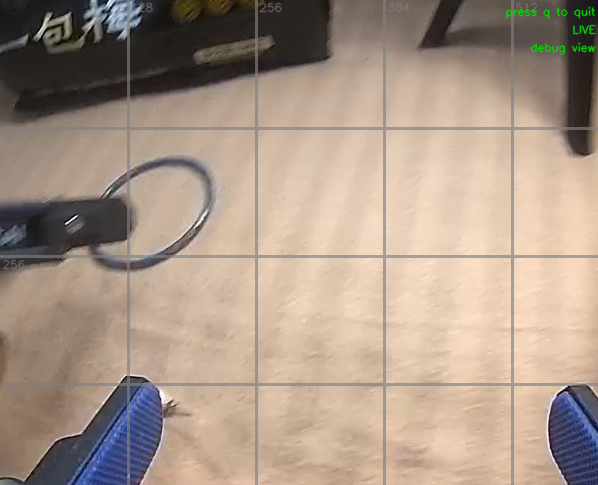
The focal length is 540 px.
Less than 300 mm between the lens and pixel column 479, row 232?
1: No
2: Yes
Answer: 2
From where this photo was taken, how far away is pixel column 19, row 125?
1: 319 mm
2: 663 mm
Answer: 1
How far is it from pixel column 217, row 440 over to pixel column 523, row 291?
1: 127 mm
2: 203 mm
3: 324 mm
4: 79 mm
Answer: 1
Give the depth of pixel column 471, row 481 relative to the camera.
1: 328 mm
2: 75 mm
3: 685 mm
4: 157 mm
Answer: 4
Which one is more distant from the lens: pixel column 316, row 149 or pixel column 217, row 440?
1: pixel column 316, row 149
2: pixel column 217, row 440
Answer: 1
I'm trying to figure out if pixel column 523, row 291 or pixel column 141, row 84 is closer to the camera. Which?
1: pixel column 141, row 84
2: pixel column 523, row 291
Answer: 2
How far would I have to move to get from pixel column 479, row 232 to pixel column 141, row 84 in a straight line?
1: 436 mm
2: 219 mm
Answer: 2
